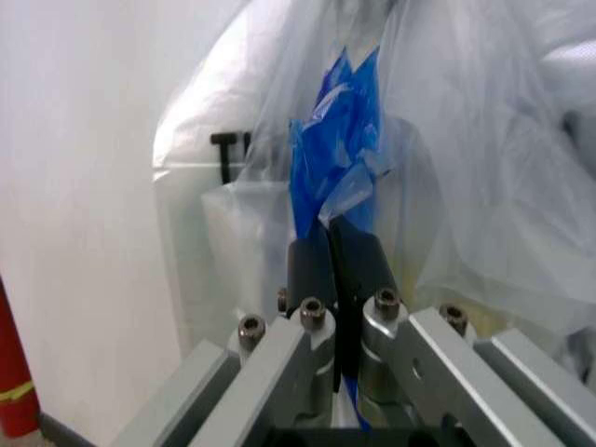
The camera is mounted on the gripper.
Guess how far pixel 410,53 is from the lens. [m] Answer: Its depth is about 0.182 m.
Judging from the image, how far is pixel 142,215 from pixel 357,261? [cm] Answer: roughly 33.4 cm
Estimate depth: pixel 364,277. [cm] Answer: Pixel 364,277 sits about 10.1 cm away.
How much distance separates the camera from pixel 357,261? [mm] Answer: Estimated at 107 mm.
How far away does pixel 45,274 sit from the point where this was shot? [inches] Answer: Depth: 20.5 in.
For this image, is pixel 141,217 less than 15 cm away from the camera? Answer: no
